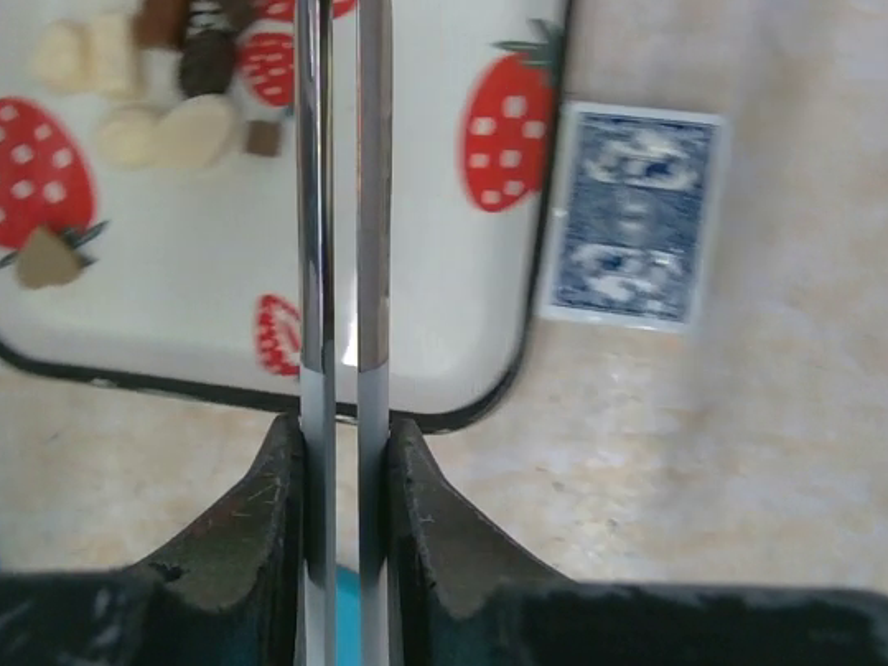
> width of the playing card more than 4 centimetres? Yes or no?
Yes
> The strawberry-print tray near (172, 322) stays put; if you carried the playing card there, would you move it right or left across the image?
Left
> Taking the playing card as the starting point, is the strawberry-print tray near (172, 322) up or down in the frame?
Down
